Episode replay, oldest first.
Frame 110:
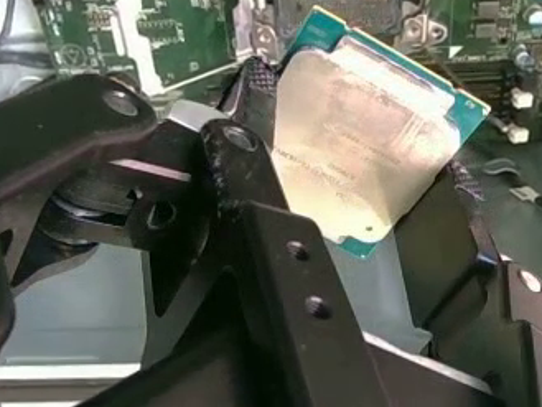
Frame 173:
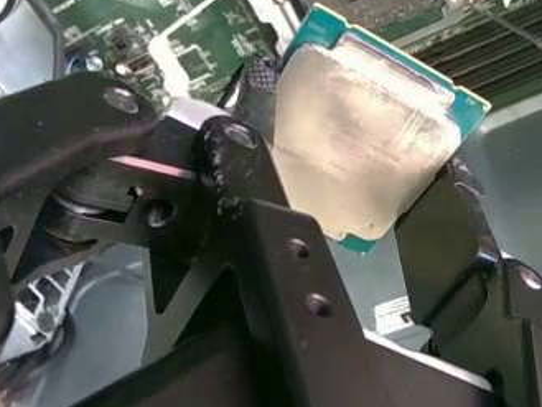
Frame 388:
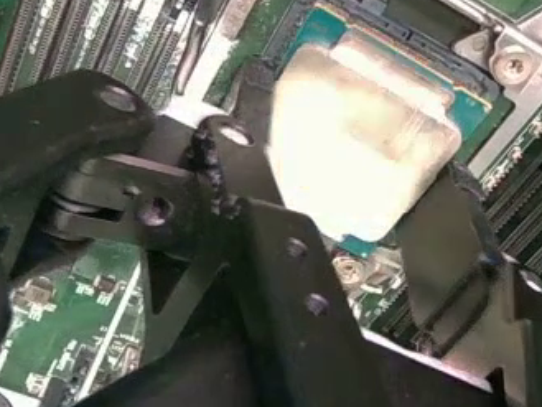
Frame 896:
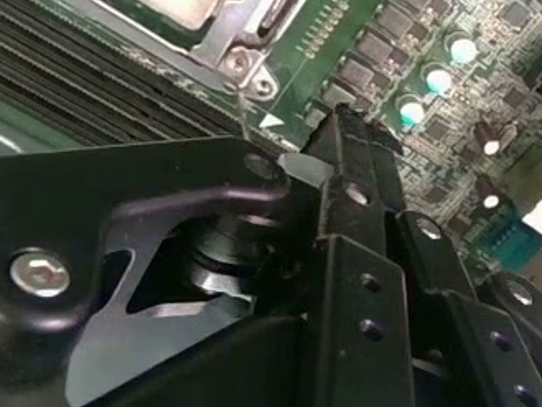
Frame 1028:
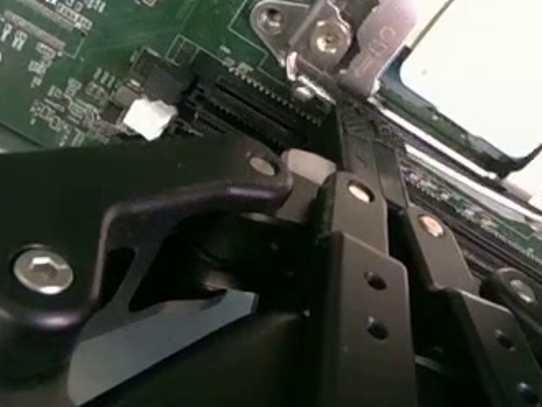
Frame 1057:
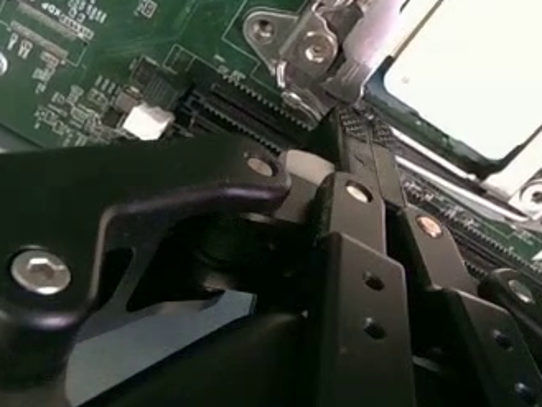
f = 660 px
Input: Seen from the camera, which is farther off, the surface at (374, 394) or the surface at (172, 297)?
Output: The surface at (172, 297).
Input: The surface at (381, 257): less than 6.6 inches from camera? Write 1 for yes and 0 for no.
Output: 1
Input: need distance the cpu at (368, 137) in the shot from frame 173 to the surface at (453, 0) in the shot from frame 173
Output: 7 inches.
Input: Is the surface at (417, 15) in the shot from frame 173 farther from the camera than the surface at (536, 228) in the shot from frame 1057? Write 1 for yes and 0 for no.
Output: 1
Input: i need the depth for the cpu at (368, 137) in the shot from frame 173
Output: 6 inches.
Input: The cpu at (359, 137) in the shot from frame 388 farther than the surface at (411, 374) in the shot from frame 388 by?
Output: 2 inches.
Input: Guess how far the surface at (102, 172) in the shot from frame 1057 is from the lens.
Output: 4 inches.
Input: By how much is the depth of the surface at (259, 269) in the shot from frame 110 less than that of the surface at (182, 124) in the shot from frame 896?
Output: 6 inches.
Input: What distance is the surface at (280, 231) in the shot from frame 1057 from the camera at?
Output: 4 inches.
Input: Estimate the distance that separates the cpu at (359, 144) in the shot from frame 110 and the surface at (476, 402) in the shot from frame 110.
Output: 3 inches.
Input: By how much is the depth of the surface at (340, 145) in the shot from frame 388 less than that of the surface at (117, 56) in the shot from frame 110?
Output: 7 inches.
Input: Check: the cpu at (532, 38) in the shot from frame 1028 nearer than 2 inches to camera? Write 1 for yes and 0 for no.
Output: 0
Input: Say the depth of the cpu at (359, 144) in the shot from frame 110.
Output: 6 inches.
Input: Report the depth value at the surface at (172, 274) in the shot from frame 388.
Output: 4 inches.
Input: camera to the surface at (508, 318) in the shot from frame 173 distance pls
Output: 4 inches.
